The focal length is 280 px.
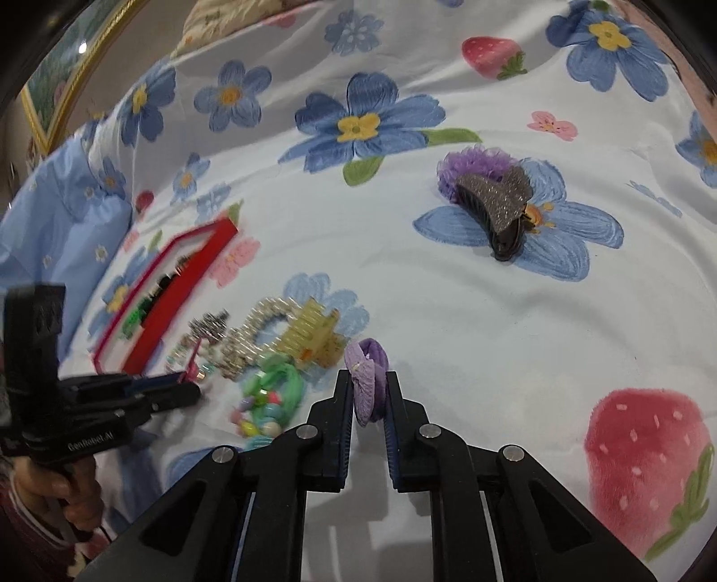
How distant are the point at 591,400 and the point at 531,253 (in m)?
0.108

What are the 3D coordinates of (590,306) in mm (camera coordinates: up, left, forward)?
(0, -138, 127)

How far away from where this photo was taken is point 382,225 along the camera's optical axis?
0.767ft

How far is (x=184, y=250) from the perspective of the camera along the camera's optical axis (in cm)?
40.3

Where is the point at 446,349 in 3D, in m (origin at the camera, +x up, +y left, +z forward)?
(-0.024, -0.046, 0.150)

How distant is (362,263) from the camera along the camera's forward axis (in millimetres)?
213

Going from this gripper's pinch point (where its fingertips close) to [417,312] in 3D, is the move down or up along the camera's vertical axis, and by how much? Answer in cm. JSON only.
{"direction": "up", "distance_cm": 3.3}

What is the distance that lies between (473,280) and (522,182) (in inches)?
3.36

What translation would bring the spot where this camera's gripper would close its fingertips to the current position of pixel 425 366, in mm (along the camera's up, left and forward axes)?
(4, -33, 18)

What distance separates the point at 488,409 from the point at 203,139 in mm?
687

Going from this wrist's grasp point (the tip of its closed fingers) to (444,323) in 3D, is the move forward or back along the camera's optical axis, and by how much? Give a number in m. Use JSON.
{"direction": "forward", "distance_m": 0.030}

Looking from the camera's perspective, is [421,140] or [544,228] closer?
[544,228]

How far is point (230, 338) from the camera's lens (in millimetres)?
217

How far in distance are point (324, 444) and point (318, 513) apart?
2.90 inches

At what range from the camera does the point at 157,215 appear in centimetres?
53.5

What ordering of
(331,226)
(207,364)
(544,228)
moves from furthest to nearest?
(331,226), (207,364), (544,228)

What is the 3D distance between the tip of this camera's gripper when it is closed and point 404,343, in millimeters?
42

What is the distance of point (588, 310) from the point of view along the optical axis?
0.126 meters

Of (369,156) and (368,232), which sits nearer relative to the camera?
(368,232)

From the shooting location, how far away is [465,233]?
0.647 feet

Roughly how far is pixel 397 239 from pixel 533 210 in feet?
0.400

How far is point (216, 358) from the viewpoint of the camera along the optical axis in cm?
20.8

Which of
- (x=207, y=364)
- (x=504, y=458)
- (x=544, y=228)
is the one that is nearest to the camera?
(x=504, y=458)

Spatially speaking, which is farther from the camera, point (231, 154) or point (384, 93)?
point (231, 154)

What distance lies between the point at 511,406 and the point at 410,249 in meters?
0.132

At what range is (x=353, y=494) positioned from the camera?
0.372 ft

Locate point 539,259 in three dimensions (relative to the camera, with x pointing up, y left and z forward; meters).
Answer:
(0.032, -0.119, 0.159)
